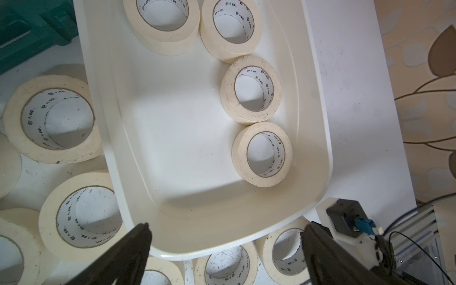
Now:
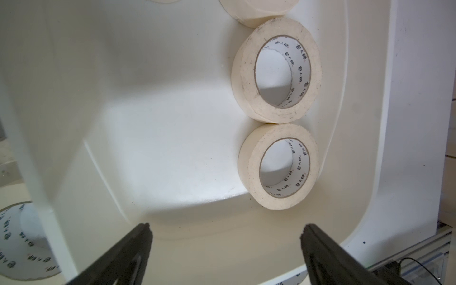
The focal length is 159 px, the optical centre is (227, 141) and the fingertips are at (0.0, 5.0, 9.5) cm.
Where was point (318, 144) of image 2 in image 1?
[288, 135]
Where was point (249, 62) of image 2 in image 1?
[230, 84]
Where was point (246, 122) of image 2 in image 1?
[234, 125]
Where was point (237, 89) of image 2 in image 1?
[224, 102]
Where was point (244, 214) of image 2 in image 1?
[241, 196]
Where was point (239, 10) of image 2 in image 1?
[221, 54]
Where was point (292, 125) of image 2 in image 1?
[266, 122]
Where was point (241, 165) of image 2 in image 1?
[234, 156]
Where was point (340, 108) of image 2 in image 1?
[301, 109]
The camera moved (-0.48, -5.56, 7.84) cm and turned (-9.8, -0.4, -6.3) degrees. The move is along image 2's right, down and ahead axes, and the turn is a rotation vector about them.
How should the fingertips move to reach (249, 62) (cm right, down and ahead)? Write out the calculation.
In image 1: (230, 84)
Lens distortion: small, but non-square pixels can throw off triangulation
Depth ≈ 18.5 cm
Right of the camera ≈ 2.6 cm
Down from the camera ≈ -8.7 cm
Offset = (right, down, depth) - fingertips = (2.6, -8.7, 18.5) - (0.0, 5.0, 9.5) = (2.6, -13.7, 9.0) cm
If I closed now, would that point be between the fingertips? no
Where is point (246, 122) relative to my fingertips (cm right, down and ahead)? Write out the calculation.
In image 1: (234, 125)
Lens distortion: small
Without the rotation = (234, 125) rotated by (9.8, 0.4, 6.3) degrees = (239, 98)
Disparity in y = 98 - 122 = -24 px
Pixels from centre = 98 - 141 = -43 px
Depth = (focal length * move down - pixels from centre * move ahead) / disparity = (159 * (-5.56) - (-43) * 7.84) / (-24) = (-884.04 - (-337.12)) / (-24) = -546.92 / (-24) = 22.8 cm
Right of the camera = (x - centre x) * depth / focal length = (246 - 227) * 22.8 / 159 = 2.7 cm
Down from the camera = (y - centre y) * depth / focal length = (122 - 141) * 22.8 / 159 = -2.7 cm
Offset = (right, down, depth) - fingertips = (2.7, -2.7, 22.8) - (0.0, 5.0, 9.5) = (2.7, -7.7, 13.3) cm
If I closed now, would that point be between the fingertips? no
